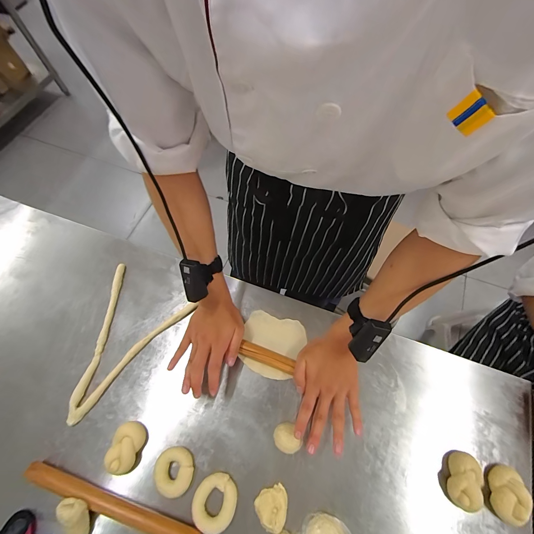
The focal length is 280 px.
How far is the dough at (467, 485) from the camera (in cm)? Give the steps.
Edges: (464, 452), (464, 511)
Actual size ≈ 9.0 cm
Size in the image = 511 - 452 = 59 px
Depth = focal length * actual size / size in the image = 280 * 9.0 / 59 = 42.7 cm
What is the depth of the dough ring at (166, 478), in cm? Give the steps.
Edges: (173, 446), (173, 498)
Actual size ≈ 8.5 cm
Size in the image = 498 - 446 = 52 px
Depth = focal length * actual size / size in the image = 280 * 8.5 / 52 = 45.8 cm
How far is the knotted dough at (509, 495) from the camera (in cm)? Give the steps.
Edges: (492, 465), (523, 526)
Actual size ≈ 10.2 cm
Size in the image = sqrt((523 - 492)^2 + (526 - 465)^2) = 68 px
Depth = focal length * actual size / size in the image = 280 * 10.2 / 68 = 42.0 cm
